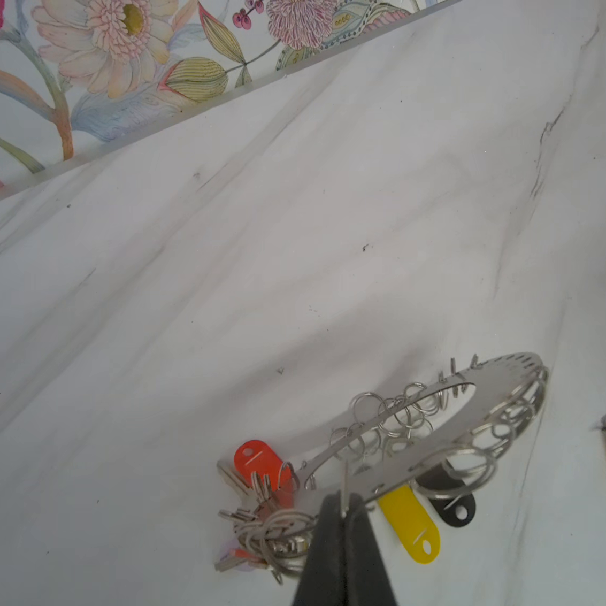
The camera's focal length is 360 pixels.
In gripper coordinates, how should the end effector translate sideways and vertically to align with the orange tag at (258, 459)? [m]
0.050 m left; 0.089 m down
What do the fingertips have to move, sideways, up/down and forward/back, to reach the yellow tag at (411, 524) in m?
0.039 m right; 0.098 m down; 0.065 m forward
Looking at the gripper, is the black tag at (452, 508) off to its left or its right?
right
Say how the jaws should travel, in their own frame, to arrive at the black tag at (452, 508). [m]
0.065 m right; 0.100 m down; 0.076 m forward
